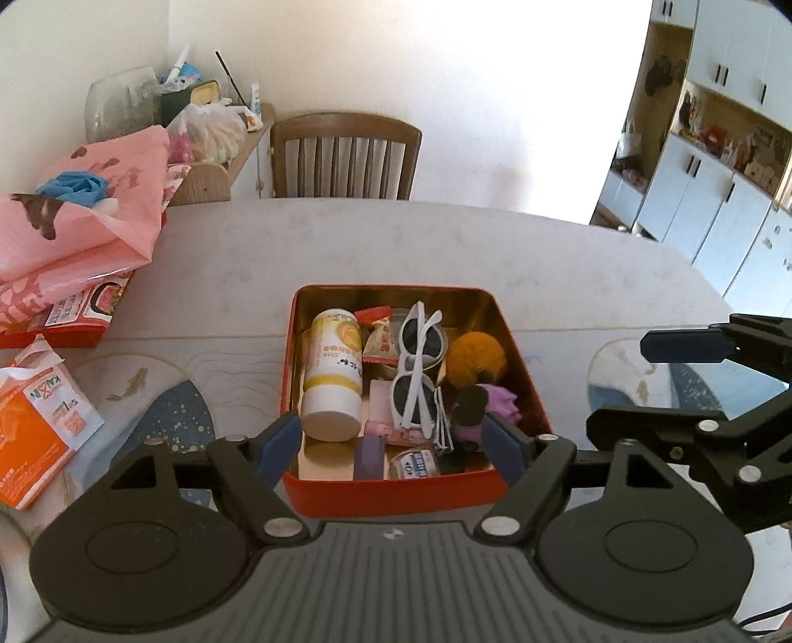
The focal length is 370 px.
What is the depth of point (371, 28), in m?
0.82
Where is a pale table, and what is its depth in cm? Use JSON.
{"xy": [375, 247], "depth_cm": 48.7}
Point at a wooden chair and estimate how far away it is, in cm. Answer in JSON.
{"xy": [346, 125], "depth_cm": 98.0}
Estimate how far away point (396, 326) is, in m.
0.32
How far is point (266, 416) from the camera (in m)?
0.29
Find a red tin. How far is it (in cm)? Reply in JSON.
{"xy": [396, 486], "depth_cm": 20.5}
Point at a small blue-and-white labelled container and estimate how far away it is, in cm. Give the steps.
Location: (414, 462)
Edges: (390, 463), (436, 463)
Size in the image = 436 - 390 = 46 px
Real size ≈ 3.2 cm
Distance from the camera = focal length · real size / size in the image = 370 · 3.2 / 46 = 25.7 cm
